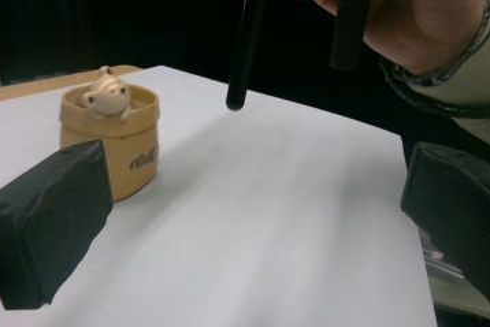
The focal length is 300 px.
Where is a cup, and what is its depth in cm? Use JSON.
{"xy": [110, 136], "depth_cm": 22.0}
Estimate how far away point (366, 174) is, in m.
0.375
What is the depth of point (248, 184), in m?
0.310
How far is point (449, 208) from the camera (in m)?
0.071
